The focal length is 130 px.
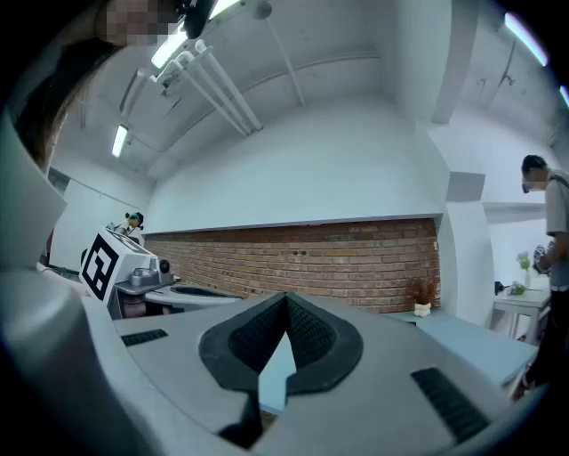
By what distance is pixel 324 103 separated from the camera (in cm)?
132.6

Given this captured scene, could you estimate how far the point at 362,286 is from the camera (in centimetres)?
84.1

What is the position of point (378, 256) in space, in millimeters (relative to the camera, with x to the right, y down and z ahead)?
(669, 220, 855)

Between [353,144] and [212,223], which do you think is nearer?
[353,144]

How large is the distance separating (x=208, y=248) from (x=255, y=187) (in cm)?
94.7

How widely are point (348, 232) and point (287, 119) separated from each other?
1.563m

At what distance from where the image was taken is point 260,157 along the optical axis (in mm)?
1400

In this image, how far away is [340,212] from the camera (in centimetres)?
92.0

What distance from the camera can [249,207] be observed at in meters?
1.239

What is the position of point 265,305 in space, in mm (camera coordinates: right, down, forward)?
(-15, 55, 85)

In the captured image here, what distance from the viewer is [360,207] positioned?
34.46 inches

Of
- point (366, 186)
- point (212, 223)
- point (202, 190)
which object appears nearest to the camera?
point (366, 186)

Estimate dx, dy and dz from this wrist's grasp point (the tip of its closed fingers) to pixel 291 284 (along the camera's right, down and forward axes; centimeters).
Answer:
(4.6, 41.4, 92.7)

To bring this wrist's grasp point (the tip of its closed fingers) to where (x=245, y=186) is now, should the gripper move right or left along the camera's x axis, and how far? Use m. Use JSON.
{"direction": "left", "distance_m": 0.418}

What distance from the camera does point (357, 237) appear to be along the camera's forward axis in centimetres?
94.9

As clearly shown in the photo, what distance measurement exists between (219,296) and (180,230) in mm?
2074

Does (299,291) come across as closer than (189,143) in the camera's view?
Yes

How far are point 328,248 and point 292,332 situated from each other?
0.982 meters

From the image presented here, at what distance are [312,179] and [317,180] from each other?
4.8cm

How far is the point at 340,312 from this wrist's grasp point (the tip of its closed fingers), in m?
0.054

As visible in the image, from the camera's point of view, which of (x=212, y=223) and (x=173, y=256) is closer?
(x=212, y=223)

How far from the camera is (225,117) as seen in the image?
1374 mm

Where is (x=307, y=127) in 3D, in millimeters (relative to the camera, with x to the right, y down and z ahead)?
(230, -1096, 1285)

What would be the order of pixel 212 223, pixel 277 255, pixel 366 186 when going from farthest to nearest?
pixel 212 223 → pixel 277 255 → pixel 366 186

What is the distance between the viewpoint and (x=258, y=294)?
1108 millimetres

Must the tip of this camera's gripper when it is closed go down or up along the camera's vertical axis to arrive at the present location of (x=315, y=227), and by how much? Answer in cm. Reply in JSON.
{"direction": "up", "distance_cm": 4.6}

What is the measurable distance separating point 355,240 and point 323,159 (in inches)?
29.10
